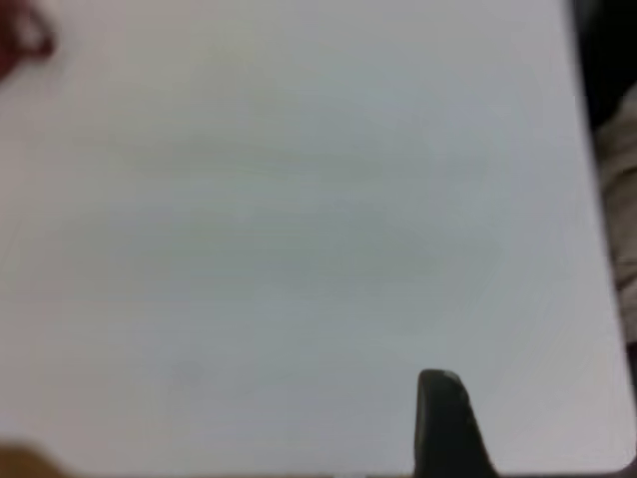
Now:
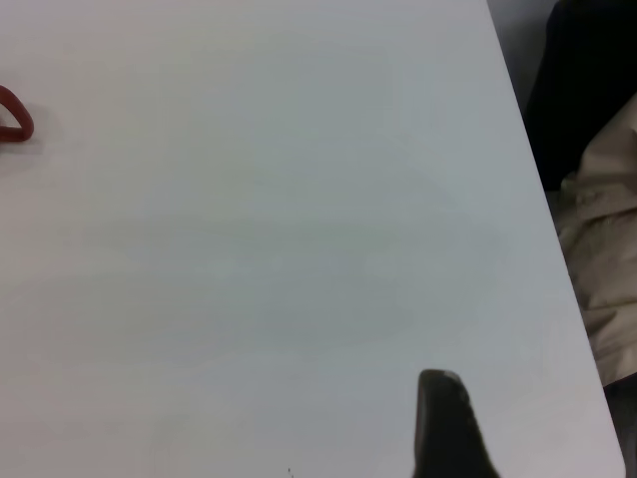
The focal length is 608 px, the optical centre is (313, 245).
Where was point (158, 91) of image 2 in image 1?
[182, 16]
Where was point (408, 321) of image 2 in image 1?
[434, 275]
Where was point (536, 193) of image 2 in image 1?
[579, 145]
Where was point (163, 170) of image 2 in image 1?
[186, 104]
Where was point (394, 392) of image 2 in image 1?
[415, 347]
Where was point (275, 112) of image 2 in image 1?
[306, 45]
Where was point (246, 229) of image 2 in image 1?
[271, 172]
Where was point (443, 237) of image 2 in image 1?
[476, 189]
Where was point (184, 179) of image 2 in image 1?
[207, 115]
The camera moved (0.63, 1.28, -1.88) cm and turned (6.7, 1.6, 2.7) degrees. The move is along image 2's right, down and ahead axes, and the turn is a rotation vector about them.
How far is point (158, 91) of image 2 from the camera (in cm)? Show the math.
Same point in image 1: (182, 16)
Lens distortion: small
With the camera's turn undone = (182, 16) rotated by (-6.7, -1.6, -2.7) degrees = (160, 99)
Shift in y = 99 − 91 = 8 px, too small to triangulate
Estimated depth ≈ 57.5 cm
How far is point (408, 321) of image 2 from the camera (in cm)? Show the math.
Same point in image 1: (434, 275)
Lens distortion: small
With the camera's turn undone = (434, 275) rotated by (-6.7, -1.6, -2.7) degrees = (421, 341)
Shift in y = 341 − 321 = 20 px
Pixels from centre = 341 − 245 = 96 px
Depth = (focal length × move down − pixels from centre × move ahead) ÷ shift = (608 × 1.28 − 96 × (-1.88)) ÷ 20 = (778.24 − (-180.48)) ÷ 20 = 958.72 ÷ 20 = 47.9 cm
